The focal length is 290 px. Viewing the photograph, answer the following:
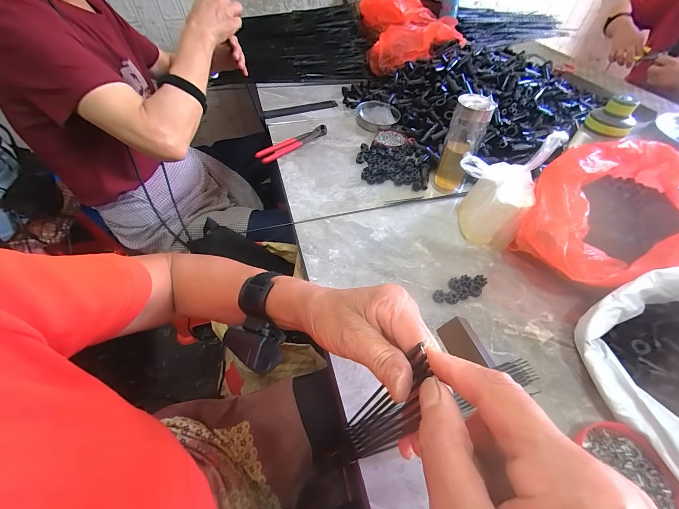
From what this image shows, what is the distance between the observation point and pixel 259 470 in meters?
0.440

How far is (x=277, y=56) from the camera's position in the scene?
3.202 ft

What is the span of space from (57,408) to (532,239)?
0.549 m

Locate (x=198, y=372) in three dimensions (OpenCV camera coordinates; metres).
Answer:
(-0.559, 0.468, 1.166)

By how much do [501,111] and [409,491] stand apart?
794 millimetres

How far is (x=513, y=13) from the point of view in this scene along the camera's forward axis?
4.422 feet

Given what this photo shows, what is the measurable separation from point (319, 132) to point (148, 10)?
952mm

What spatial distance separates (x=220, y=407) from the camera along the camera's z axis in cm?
46.4

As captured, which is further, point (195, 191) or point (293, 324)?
point (195, 191)

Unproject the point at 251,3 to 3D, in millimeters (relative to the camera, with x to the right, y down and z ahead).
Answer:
(-328, -936, 1092)

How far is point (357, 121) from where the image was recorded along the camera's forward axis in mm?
803

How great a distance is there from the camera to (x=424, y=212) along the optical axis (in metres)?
0.579

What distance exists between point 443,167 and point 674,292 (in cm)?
38.3

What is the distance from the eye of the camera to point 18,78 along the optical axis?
49.6 centimetres

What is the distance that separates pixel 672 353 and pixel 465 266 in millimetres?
259

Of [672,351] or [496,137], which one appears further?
[496,137]

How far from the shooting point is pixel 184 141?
1.723 ft

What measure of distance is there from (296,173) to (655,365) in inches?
25.62

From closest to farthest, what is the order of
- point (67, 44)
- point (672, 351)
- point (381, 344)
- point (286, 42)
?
point (381, 344) → point (672, 351) → point (67, 44) → point (286, 42)

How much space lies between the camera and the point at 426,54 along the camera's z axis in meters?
0.934

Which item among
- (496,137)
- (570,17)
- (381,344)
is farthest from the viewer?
(570,17)

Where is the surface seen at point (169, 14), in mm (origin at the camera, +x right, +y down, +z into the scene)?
(-636, -900, 1099)

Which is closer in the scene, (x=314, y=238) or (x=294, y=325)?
(x=294, y=325)
